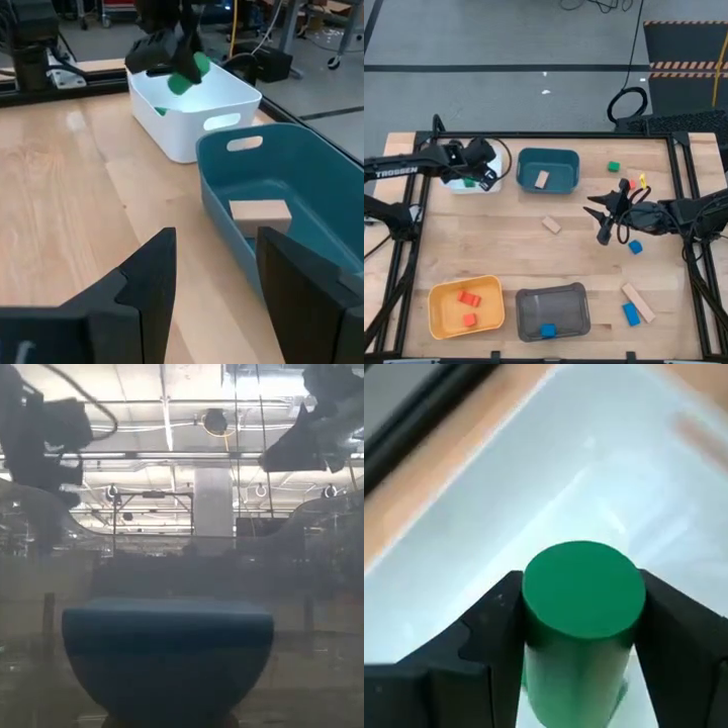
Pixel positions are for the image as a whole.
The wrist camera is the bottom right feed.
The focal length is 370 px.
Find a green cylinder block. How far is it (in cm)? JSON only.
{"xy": [584, 597], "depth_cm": 8.1}
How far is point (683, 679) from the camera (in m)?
0.07
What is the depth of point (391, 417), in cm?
25.1
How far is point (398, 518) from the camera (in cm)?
25.2
